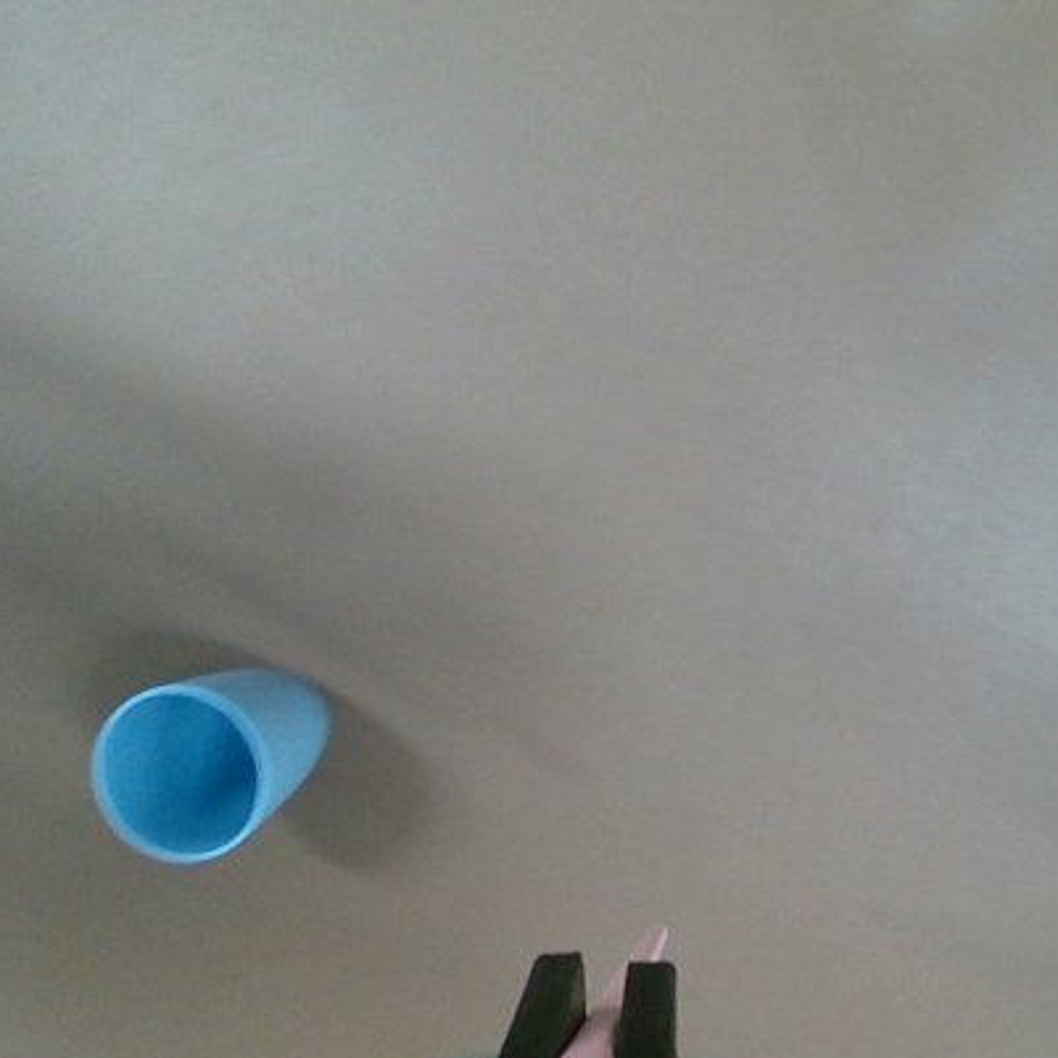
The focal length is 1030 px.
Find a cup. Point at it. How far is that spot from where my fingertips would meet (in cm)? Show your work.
Where the fingertips would meet: pixel (604, 1009), depth ≈ 16.4 cm
Cup: pixel (199, 758), depth ≈ 51.2 cm
Ahead = object depth - fingertip depth = 51.2 - 16.4 = 34.8 cm
Right of the fingertips ≈ -22.7 cm
Down from the fingertips ≈ 0.1 cm
Straight-line distance = √(ahead² + right² + down²) = √(34.8² + (-22.7)² + 0.1²) = 41.5 cm
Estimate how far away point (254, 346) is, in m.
0.513
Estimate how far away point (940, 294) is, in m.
0.492
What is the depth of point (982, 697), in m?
0.521
